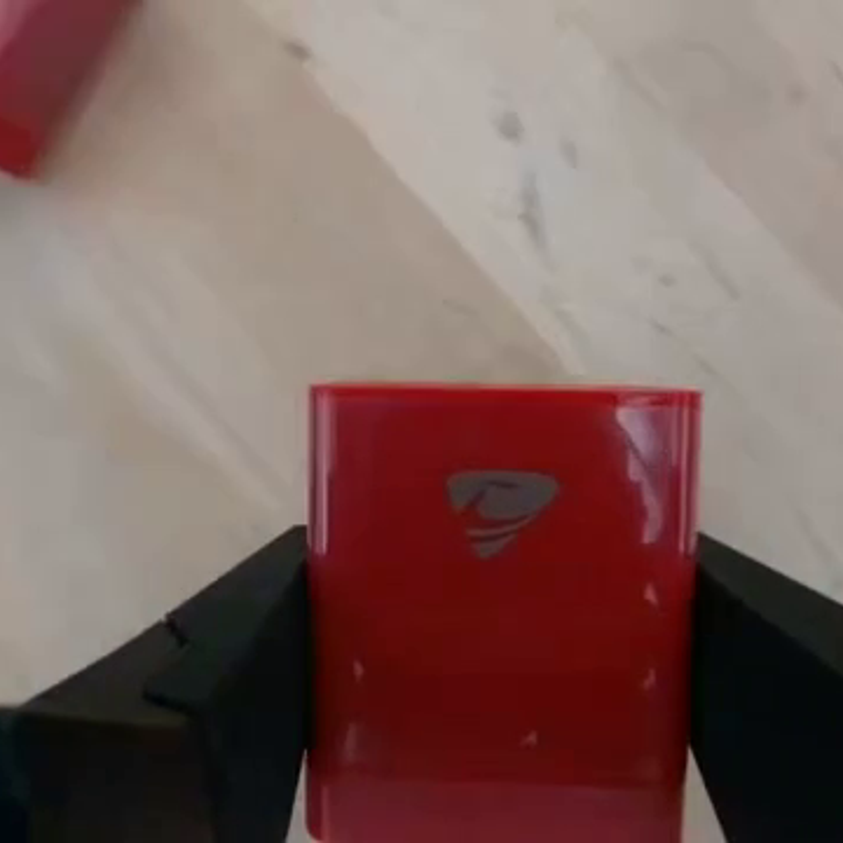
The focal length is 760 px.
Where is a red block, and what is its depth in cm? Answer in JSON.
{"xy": [502, 577], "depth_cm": 8.4}
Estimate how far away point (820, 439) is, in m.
0.15
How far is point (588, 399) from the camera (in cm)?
8.4
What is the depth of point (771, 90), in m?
0.15
